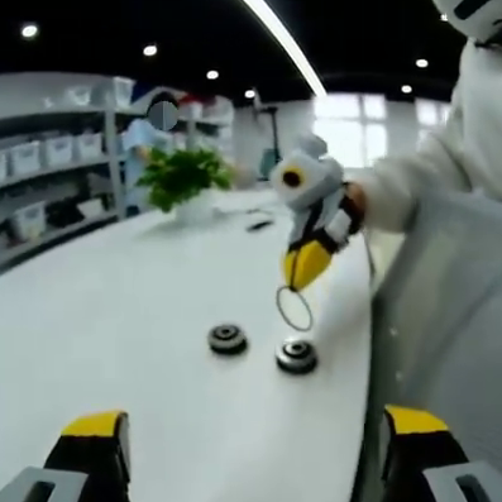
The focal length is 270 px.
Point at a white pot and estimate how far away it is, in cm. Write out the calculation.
Location: (199, 209)
Endpoints: (178, 221), (213, 202)
Span in the image = sqrt((213 - 178)^2 + (221 - 202)^2) = 40 px
True span: about 14.4 cm
Distance from the camera = focal length * true span / span in the image = 270 * 14.4 / 40 = 97.2 cm
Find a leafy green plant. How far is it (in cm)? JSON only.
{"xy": [180, 175], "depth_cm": 83.7}
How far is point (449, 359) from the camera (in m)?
0.154
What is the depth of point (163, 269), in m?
0.551
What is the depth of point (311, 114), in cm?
409.9
